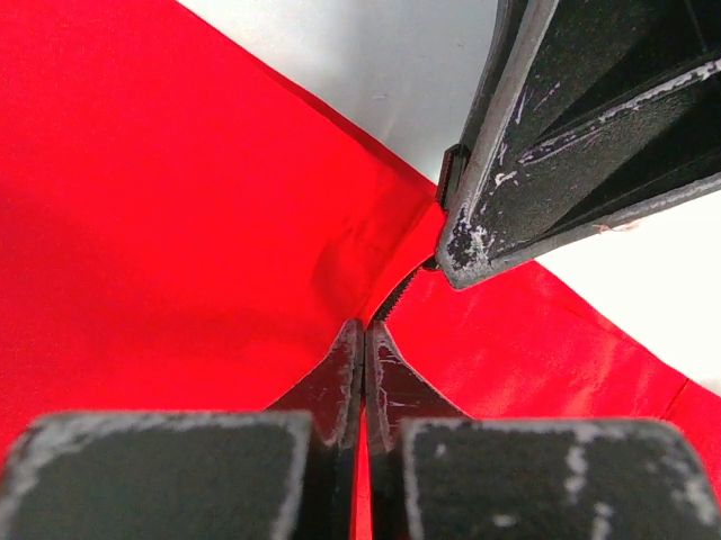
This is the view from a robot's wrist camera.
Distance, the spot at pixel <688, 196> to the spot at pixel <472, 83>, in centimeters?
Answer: Approximately 10.1 centimeters.
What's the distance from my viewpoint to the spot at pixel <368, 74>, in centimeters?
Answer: Approximately 18.4 centimeters.
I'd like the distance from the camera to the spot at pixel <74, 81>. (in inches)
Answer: Approximately 6.6 inches.
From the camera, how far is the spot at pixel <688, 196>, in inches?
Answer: Approximately 4.4 inches.
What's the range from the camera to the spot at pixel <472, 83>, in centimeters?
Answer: Approximately 18.9 centimeters.
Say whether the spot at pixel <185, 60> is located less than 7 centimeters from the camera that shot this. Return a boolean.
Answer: False
